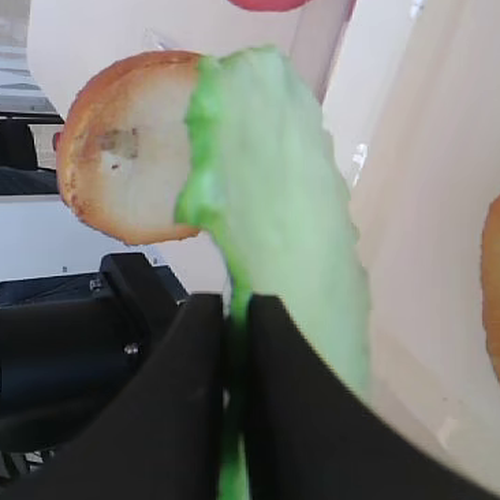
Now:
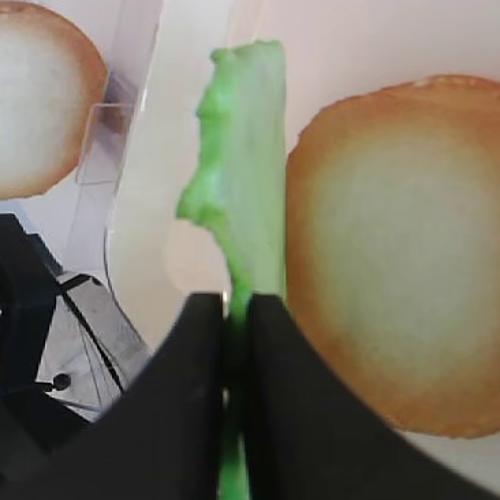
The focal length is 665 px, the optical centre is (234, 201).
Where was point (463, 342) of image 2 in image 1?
out of view
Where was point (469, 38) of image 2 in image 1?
out of view
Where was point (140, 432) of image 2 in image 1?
on the gripper
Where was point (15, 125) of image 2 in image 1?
[176, 170]
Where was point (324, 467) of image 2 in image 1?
on the gripper
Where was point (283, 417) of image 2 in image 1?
on the gripper
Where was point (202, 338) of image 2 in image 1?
on the gripper
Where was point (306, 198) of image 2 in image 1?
out of view
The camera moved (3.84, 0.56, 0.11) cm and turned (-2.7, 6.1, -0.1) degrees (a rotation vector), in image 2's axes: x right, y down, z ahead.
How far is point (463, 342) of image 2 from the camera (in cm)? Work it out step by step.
Same point in image 1: out of view, so can't triangulate
Depth by eye: about 16.5 cm
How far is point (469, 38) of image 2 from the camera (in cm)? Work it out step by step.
Same point in image 1: out of view, so can't triangulate
Depth by eye: about 17.4 cm
